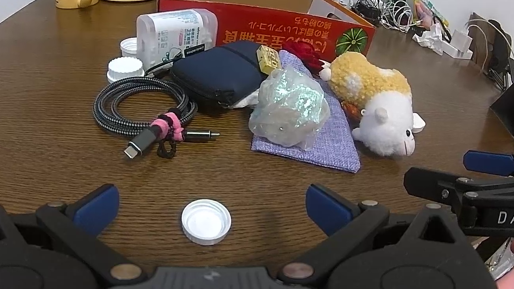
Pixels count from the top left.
(1) Viewing this photo on a small screen that starts at the top and scrolls down, which of the white bottle cap located at (207, 221) or the navy pouch located at (220, 75) comes into view first?
a: the white bottle cap b: the navy pouch
Solution: b: the navy pouch
(2) Would the claim that the navy pouch located at (220, 75) is smaller than the white bottle cap located at (207, 221) be incorrect for the real objects?
a: yes b: no
Solution: a: yes
(3) Would the claim that the navy pouch located at (220, 75) is larger than the white bottle cap located at (207, 221) be incorrect for the real objects?
a: no b: yes
Solution: a: no
(4) Comparing closeness to the camera, which of these claims is accurate: the white bottle cap located at (207, 221) is nearer or the navy pouch located at (220, 75) is nearer?
a: the navy pouch is nearer b: the white bottle cap is nearer
Solution: b: the white bottle cap is nearer
